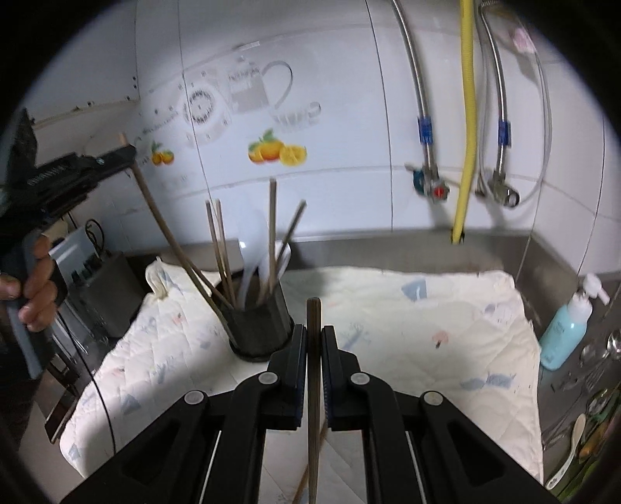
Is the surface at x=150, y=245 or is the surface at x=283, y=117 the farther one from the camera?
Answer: the surface at x=150, y=245
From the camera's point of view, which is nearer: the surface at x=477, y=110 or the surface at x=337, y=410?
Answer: the surface at x=337, y=410
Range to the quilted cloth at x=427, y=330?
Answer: 0.33m
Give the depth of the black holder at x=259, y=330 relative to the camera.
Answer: 0.31m
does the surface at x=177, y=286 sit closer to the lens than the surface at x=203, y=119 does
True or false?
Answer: false
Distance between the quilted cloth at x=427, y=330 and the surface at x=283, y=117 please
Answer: 0.41m
